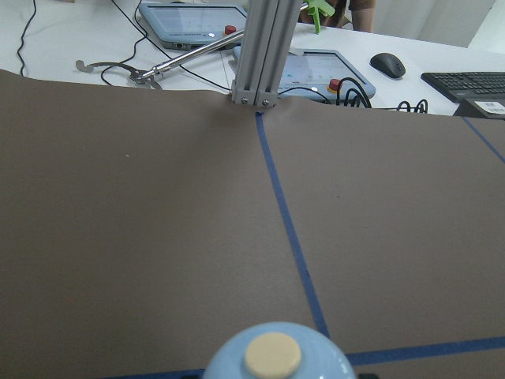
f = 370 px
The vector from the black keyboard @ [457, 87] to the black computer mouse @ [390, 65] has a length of 187 mm.
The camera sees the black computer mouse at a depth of 985 mm.
